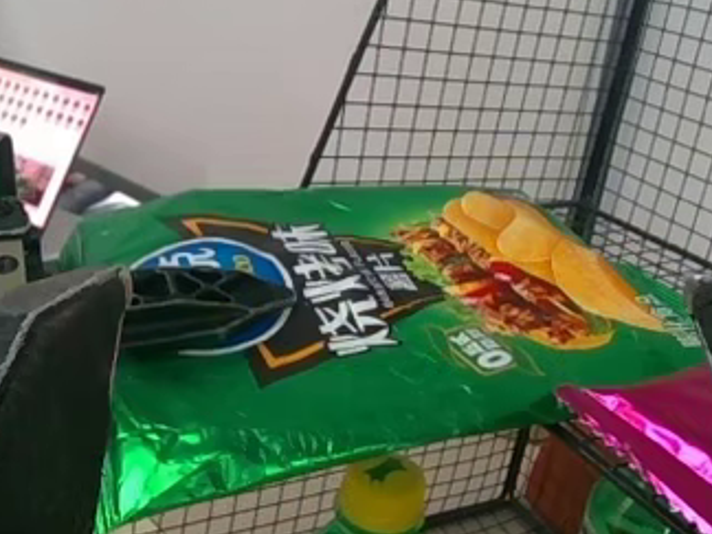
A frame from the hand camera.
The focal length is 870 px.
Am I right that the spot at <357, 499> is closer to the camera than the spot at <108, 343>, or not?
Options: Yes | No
No
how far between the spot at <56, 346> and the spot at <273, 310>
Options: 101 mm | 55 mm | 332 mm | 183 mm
183 mm
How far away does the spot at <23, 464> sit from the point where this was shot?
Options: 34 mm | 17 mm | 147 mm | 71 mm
71 mm
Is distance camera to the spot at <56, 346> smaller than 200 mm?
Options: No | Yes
Yes
